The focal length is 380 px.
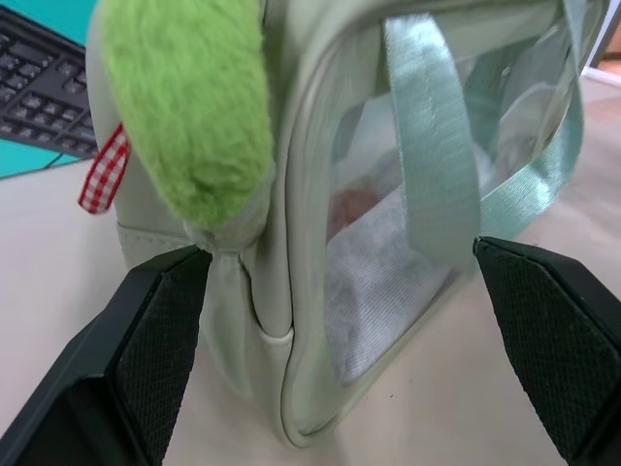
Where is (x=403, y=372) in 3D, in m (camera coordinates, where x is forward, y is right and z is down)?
(0.178, 0.043, 0.066)

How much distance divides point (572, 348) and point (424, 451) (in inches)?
4.18

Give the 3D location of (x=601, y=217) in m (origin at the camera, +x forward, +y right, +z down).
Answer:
(0.298, 0.227, -0.009)

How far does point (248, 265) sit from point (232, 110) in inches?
1.84

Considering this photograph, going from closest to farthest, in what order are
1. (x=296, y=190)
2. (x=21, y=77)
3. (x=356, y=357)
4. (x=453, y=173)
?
1. (x=296, y=190)
2. (x=453, y=173)
3. (x=356, y=357)
4. (x=21, y=77)

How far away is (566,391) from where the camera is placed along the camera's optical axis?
6.7cm

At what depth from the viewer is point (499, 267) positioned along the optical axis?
0.091 m

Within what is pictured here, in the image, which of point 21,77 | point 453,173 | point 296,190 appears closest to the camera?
point 296,190

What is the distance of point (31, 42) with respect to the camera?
0.263m

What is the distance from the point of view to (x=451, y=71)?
109 mm

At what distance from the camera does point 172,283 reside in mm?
77

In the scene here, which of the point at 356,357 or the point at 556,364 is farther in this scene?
the point at 356,357

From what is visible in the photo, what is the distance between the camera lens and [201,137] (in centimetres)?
5.9

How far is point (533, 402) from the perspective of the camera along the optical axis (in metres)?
0.077

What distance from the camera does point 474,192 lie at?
12.4 centimetres

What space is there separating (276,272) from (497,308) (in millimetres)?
55

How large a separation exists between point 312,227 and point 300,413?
0.072m

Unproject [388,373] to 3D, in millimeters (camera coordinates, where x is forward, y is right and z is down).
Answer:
(177, 36, 66)

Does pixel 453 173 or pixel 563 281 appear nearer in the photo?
pixel 563 281

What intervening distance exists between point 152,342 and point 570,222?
31.7cm

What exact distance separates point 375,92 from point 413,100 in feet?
0.037

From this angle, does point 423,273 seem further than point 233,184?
Yes

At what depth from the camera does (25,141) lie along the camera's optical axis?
0.289m
